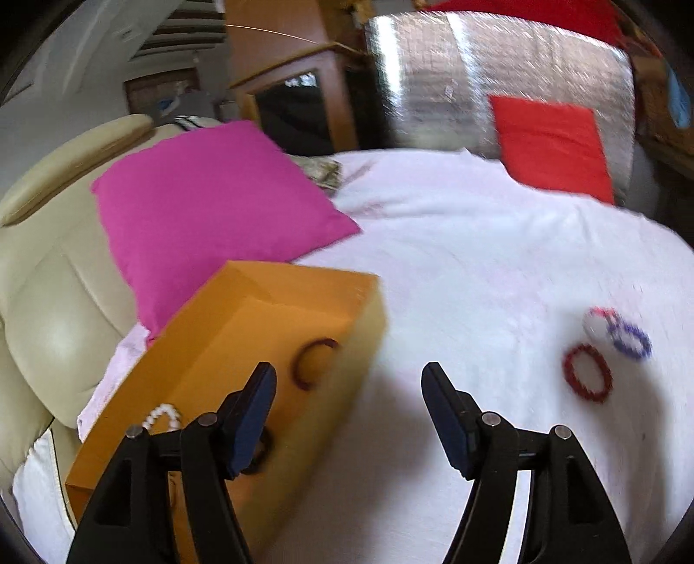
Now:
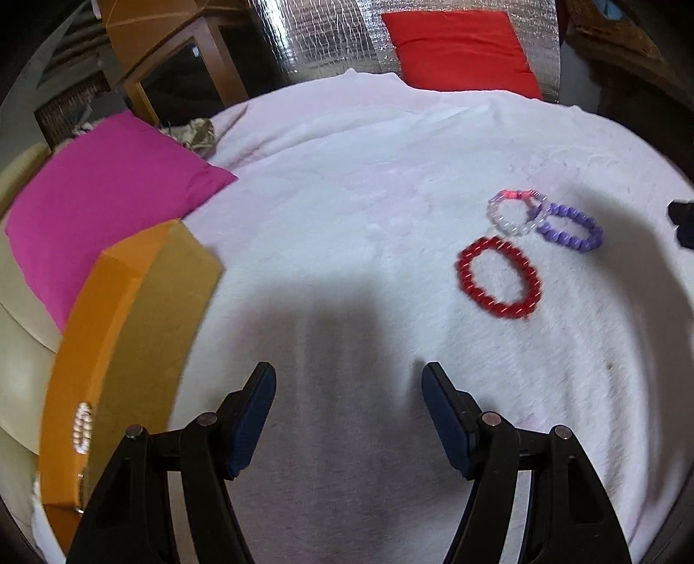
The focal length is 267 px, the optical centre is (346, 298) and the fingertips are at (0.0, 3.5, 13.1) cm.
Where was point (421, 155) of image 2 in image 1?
[538, 265]
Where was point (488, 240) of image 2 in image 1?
[584, 346]
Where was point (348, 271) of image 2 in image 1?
[498, 356]
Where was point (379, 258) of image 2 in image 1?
[518, 349]
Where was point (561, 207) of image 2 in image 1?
[629, 325]
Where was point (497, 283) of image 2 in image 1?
[588, 377]
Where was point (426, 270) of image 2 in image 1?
[546, 362]
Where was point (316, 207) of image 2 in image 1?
[464, 293]
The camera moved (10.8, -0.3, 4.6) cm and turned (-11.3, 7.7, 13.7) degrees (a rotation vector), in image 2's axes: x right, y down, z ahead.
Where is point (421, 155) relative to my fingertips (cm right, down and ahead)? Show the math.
Same point in image 1: (538, 265)
Lens distortion: too large to triangulate
Depth: about 24.9 cm
Right of the camera: about 8.1 cm
Down from the camera: about -15.3 cm
From the fingertips = (right, down, depth) - fingertips = (8.1, -15.3, 24.9) - (0.0, 3.5, 13.1) = (8.1, -18.8, 11.8) cm
Is that point where the fingertips would close? no
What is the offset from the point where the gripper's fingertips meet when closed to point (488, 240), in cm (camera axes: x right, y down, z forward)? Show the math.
Same point in image 1: (584, 346)
Lens distortion: too large to triangulate
Depth: about 16.2 cm
Right of the camera: about 9.7 cm
Down from the camera: about -4.0 cm
From the fingertips = (right, down, depth) - fingertips = (9.7, -4.0, 16.2) - (0.0, 3.5, 13.1) = (9.7, -7.5, 3.1) cm
Is that point where the fingertips would close? no
